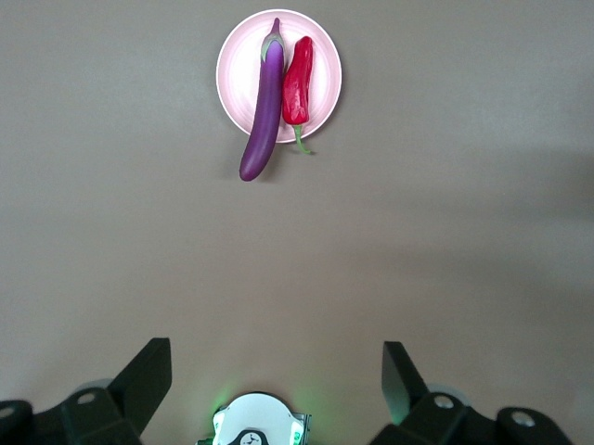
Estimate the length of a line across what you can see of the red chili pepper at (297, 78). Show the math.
Physical span ≈ 14.6 cm
Edges: (296, 139), (298, 41)
Apparent span = √((298 - 296)² + (139 - 41)²) = 98 px
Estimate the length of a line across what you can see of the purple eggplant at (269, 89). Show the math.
Physical span ≈ 22.5 cm
Edges: (253, 178), (280, 33)
Apparent span = √((280 - 253)² + (178 - 33)²) = 147 px
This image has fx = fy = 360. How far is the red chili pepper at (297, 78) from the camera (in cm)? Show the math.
Depth = focal length × physical span / apparent span = 360 × 14.6 / 98 = 53.6 cm
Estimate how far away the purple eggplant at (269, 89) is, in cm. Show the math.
Depth = focal length × physical span / apparent span = 360 × 22.5 / 147 = 55.1 cm
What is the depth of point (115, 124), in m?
0.617
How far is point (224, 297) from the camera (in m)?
0.688
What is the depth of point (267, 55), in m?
0.540
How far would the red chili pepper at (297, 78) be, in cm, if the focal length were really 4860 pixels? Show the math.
Depth = focal length × physical span / apparent span = 4860 × 14.6 / 98 = 724.0 cm
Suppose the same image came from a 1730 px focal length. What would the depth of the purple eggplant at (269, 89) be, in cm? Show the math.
Depth = focal length × physical span / apparent span = 1730 × 22.5 / 147 = 264.8 cm
